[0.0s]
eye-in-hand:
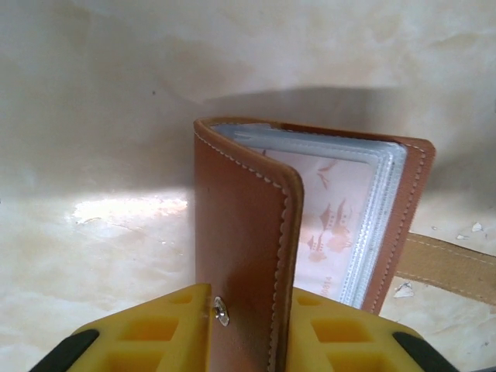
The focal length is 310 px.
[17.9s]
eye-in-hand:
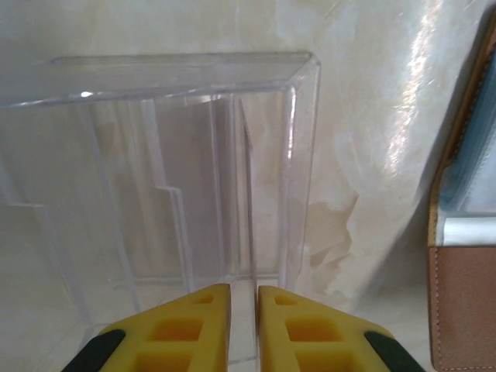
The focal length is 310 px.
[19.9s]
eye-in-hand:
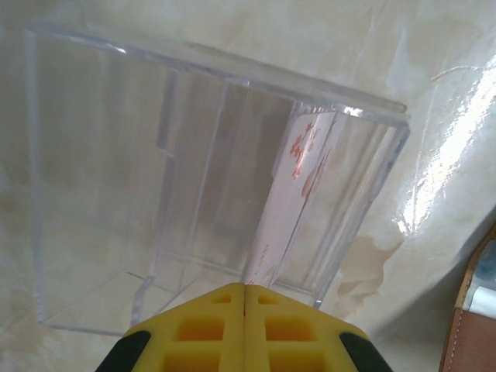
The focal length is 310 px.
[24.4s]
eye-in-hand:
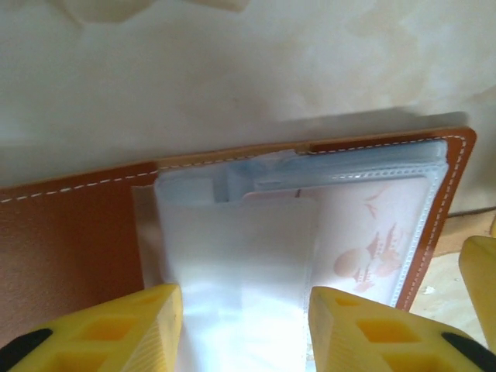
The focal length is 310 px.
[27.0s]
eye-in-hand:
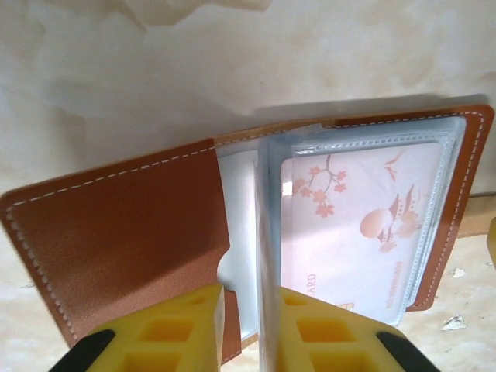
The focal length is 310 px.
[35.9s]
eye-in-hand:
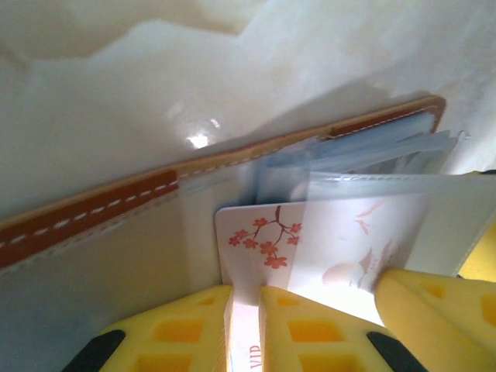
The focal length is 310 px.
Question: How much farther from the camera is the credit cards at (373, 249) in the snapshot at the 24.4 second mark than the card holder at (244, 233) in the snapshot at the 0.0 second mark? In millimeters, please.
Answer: 31 mm

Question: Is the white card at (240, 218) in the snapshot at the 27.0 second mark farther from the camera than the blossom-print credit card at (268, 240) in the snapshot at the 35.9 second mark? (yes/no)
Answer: yes

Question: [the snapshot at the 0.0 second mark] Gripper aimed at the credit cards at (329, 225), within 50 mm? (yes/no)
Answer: yes

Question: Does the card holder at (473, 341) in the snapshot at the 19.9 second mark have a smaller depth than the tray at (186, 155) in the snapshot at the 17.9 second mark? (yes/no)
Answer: no

